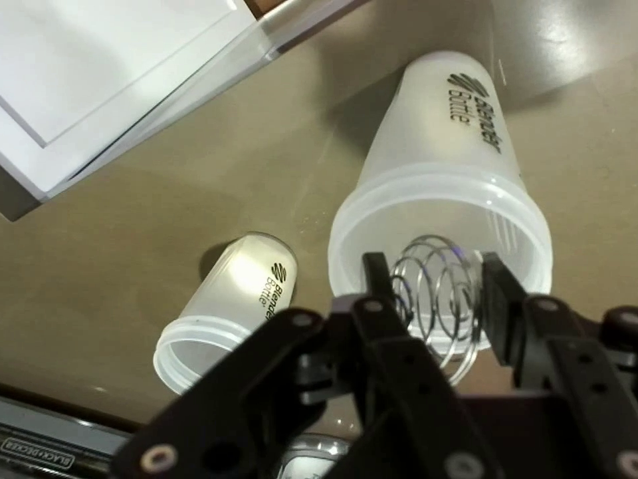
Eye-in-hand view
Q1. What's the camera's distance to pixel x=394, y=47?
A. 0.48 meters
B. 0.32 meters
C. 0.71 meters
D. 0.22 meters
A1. B

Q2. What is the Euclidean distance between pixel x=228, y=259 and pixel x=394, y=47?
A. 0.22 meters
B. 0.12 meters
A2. A

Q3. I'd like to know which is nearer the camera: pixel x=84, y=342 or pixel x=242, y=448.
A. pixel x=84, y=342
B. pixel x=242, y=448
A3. B

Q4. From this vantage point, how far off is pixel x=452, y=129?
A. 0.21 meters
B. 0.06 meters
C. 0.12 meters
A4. A

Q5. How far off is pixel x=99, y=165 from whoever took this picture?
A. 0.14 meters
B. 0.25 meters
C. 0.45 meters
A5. C

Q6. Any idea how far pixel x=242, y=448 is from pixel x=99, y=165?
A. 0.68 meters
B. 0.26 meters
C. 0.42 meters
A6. C

